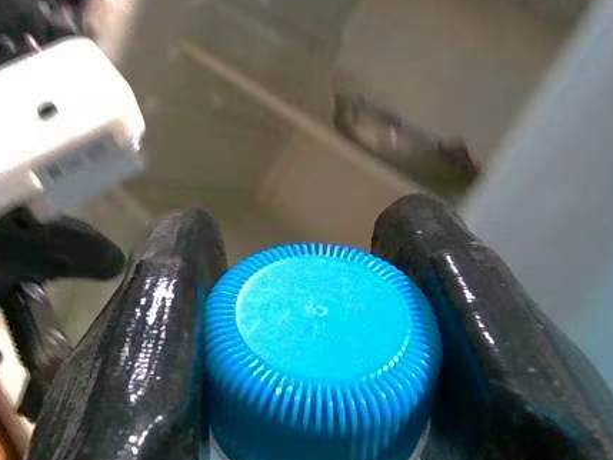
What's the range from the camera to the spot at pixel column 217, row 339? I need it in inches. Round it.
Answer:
~3 in.
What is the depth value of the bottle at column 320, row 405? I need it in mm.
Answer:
~64 mm.
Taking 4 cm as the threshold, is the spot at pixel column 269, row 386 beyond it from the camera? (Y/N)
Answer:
Y.
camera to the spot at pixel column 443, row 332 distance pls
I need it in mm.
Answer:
~72 mm.
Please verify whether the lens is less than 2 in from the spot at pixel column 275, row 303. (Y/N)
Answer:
N.
